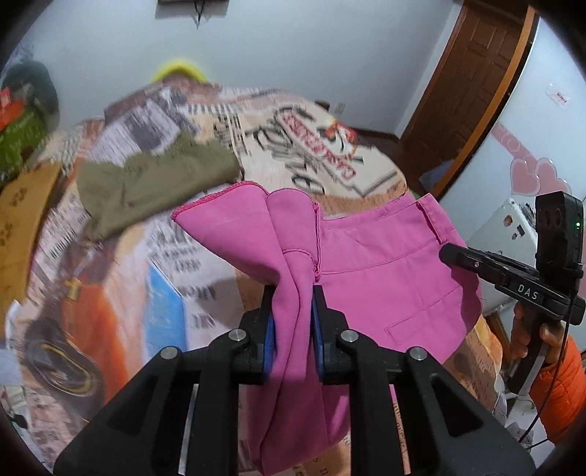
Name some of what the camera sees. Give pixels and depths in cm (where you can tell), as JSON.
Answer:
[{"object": "pink pants", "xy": [384, 278], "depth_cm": 16.8}, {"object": "brown panelled wooden door", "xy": [475, 73]}, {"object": "orange sleeve", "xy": [560, 395]}, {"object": "crumpled olive-green garment", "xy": [153, 183], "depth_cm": 31.5}]

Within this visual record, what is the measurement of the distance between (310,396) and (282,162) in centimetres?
40.3

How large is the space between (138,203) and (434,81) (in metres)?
2.494

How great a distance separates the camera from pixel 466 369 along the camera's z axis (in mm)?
201

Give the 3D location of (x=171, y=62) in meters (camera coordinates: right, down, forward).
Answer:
(-0.727, -1.026, 0.869)

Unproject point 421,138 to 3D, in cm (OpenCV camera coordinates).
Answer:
(128.1, -99.2, 186.5)

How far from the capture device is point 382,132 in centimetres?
210.6

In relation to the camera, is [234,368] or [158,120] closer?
[234,368]

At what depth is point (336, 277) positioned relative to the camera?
16.0 centimetres

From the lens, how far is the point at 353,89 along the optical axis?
155.5cm

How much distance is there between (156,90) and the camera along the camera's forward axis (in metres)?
0.463

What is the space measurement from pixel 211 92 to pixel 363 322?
711 mm

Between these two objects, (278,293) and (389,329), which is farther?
(389,329)

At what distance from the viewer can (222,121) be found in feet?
1.634

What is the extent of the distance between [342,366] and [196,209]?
11.2 cm

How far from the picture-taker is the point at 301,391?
0.272ft

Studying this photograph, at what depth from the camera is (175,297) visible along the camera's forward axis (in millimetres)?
205

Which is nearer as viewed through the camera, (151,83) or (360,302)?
(360,302)
